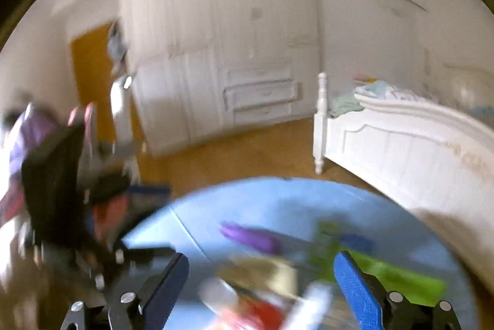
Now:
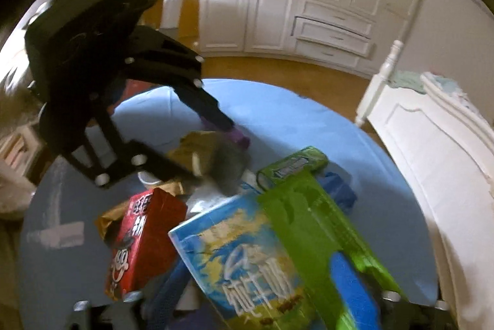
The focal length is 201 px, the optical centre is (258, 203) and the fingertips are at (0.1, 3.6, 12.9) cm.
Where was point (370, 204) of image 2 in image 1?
[380, 238]
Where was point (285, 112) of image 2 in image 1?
[285, 200]
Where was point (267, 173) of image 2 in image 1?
[314, 260]
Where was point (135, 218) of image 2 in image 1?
out of view
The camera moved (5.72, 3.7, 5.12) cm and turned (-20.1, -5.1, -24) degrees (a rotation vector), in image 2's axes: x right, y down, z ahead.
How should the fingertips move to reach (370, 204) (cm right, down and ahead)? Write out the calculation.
In image 1: (380, 238)
Lens distortion: too large to triangulate
Depth ≈ 20.3 cm
Right of the camera ≈ 12.7 cm
Down from the camera ≈ 0.1 cm
From the fingertips = (right, down, depth) - fingertips = (12.7, 0.1, 20.3) - (0.1, 3.6, 12.9) = (12.6, -3.5, 7.4) cm
Between the fingers? no
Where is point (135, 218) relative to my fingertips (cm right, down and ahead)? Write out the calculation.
In image 1: out of view, so can't triangulate
Depth ≈ 12.8 cm
Right of the camera ≈ -9.1 cm
Down from the camera ≈ 1.1 cm
From the fingertips = (right, down, depth) - fingertips = (-9.1, 1.1, 12.8) - (0.1, 3.6, 12.9) = (-9.2, -2.5, -0.1) cm
Between the fingers? no
